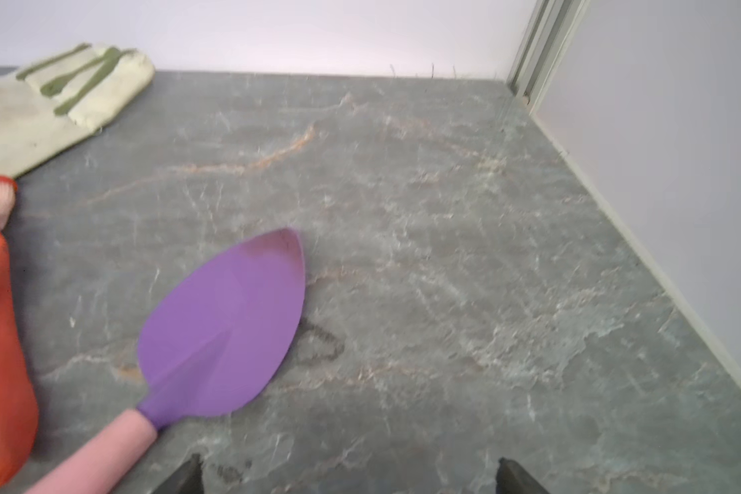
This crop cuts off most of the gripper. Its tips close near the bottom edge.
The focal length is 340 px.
Input: How far away along the pointing direction is the purple trowel at (218, 331) from the gripper fingertips?
Output: around 78 mm
Input: On which side, left or right, of the fingers is the purple trowel at (218, 331)?
Output: left
